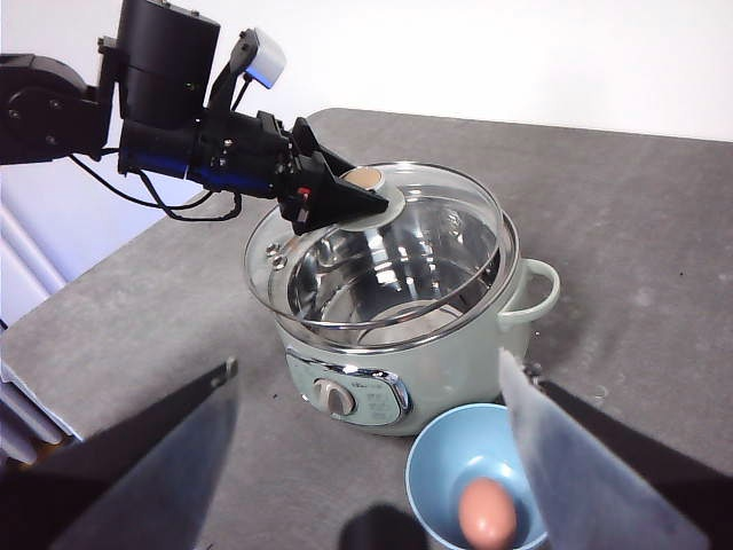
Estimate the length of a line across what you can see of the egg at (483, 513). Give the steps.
Real size ~ 4.3 cm
Opposite edges: (458, 513), (515, 513)
Size in the image = 515 - 458 = 57 px
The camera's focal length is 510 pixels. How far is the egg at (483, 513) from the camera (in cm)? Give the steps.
Depth = focal length * real size / size in the image = 510 * 4.3 / 57 = 38.5 cm
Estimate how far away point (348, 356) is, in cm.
40.4
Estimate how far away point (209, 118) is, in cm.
36.6
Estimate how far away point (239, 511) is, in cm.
46.7
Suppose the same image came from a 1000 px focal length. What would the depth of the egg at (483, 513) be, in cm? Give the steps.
Depth = focal length * real size / size in the image = 1000 * 4.3 / 57 = 75.4 cm
